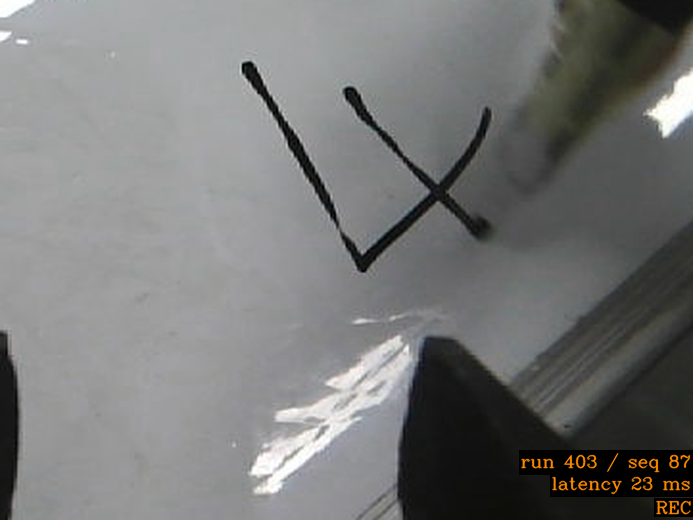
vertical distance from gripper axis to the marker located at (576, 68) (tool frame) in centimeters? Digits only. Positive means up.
1.1

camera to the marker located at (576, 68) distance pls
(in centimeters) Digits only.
21.2

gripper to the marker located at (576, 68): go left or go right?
right

